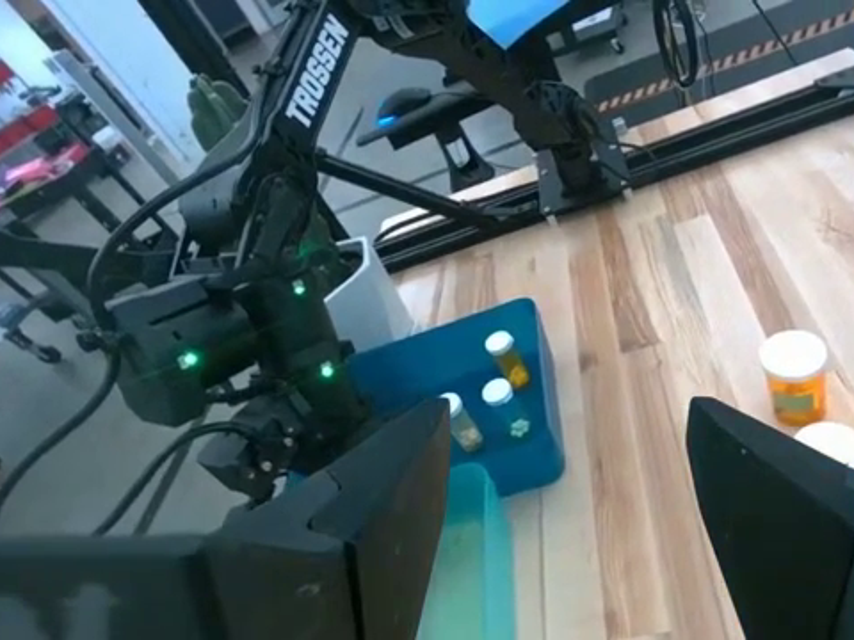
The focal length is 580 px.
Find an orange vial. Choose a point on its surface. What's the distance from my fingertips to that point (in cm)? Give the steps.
Where the fingertips would meet: at (569, 422), depth ≈ 10.9 cm
Orange vial: at (794, 352), depth ≈ 41.7 cm
Forward = object depth - fingertip depth = 41.7 - 10.9 = 30.8 cm
Right of the fingertips ≈ 19.3 cm
Down from the fingertips ≈ 0.2 cm
Distance = √(forward² + right² + down²) = √(30.8² + 19.3² + 0.2²) = 36.3 cm
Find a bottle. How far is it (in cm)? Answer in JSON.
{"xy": [500, 400], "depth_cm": 51.0}
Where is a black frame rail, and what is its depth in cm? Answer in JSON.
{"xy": [853, 91], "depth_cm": 72.2}
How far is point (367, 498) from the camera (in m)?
0.066
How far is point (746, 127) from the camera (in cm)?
77.2
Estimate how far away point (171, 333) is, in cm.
32.2
